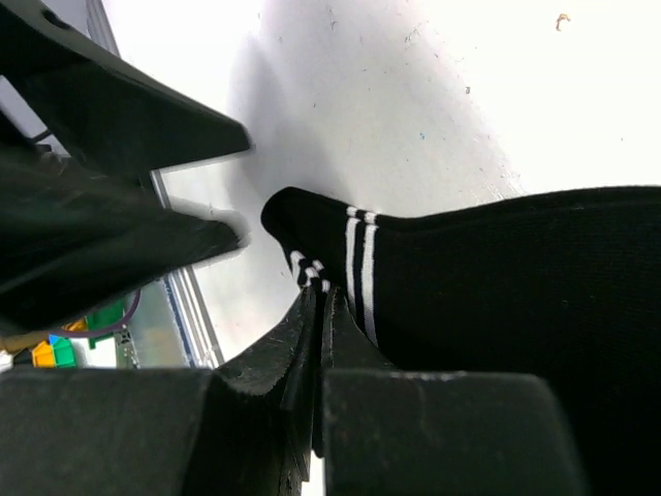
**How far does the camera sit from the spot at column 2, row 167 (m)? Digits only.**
0.103

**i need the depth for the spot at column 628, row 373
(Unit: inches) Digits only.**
2.8

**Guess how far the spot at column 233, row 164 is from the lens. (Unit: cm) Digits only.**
21.7

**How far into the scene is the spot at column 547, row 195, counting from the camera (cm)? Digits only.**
8.1

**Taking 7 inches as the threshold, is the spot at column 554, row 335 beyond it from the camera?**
no

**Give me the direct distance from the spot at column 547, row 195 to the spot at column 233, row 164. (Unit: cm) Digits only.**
17.1

